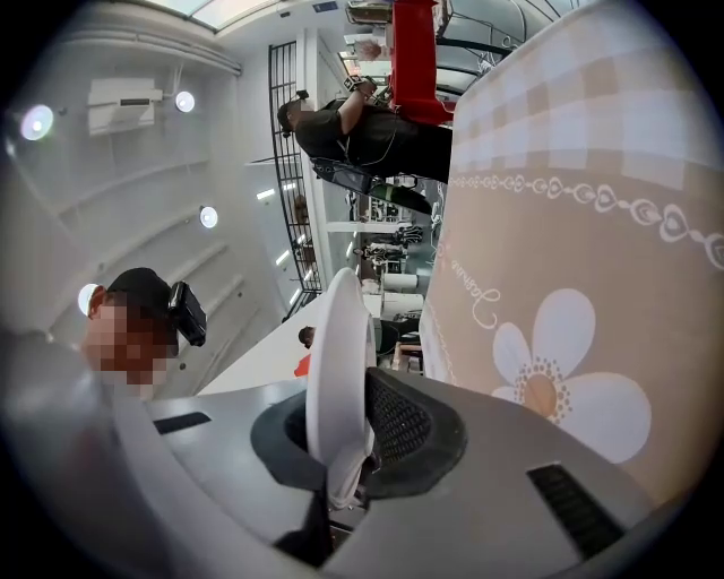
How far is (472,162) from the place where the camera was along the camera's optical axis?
0.213 m

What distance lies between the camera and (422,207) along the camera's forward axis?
874mm

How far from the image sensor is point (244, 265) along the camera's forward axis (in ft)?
18.571

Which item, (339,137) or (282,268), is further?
(282,268)

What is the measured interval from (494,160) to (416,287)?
10.579 feet

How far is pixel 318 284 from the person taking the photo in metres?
6.127

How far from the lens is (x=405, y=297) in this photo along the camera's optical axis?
2.775 meters

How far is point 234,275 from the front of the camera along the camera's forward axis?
5387mm

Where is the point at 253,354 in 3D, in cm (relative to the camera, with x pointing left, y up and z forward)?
(182.2, -114.3, 243.8)

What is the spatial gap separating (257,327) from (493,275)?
808.3 centimetres

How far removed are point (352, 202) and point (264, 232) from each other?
11.813 feet

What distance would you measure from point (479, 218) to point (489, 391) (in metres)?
0.237

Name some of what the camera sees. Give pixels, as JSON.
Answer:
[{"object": "tablecloth", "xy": [566, 283]}]

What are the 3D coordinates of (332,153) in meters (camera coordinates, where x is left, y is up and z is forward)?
(0.169, 0.693, 0.760)

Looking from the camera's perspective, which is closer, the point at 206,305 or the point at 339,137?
the point at 339,137

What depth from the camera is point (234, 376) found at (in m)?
2.119

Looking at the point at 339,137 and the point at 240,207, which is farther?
the point at 240,207

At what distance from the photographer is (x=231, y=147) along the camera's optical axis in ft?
11.004
